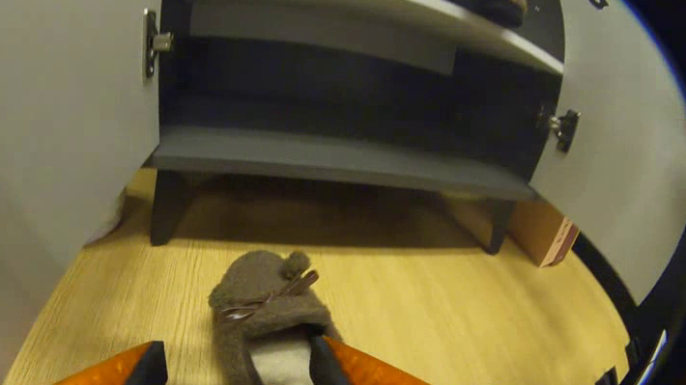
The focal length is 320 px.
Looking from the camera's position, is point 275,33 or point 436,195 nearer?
point 275,33

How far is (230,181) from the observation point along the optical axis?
1.897 feet

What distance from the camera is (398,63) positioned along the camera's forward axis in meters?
0.679

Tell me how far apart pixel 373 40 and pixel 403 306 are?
0.600 m

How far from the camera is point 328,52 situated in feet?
2.030

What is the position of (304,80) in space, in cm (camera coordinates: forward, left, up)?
(64.6, 6.9, 28.1)

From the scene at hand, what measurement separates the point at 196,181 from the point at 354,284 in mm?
357

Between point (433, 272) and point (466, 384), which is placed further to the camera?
point (433, 272)

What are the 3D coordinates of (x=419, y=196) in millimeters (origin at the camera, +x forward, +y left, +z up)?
(734, -187, -8)

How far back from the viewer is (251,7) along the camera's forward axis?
0.504 m

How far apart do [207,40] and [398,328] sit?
0.670 meters

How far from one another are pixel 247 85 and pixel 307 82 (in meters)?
0.132

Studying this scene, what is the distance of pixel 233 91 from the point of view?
1.995 ft

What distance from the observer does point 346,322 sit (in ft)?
1.206

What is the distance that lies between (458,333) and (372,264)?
18.8cm

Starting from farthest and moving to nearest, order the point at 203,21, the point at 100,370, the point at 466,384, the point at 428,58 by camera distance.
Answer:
the point at 428,58, the point at 203,21, the point at 466,384, the point at 100,370

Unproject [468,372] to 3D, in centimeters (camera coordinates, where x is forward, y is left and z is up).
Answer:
(33.6, -20.0, -26.3)

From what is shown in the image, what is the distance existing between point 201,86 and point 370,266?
52.8cm

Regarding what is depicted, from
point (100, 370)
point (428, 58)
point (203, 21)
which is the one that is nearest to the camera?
point (100, 370)

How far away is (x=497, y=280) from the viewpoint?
1.758 feet

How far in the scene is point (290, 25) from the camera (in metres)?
0.556

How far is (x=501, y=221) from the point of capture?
1.977 ft

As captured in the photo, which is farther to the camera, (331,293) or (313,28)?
(313,28)
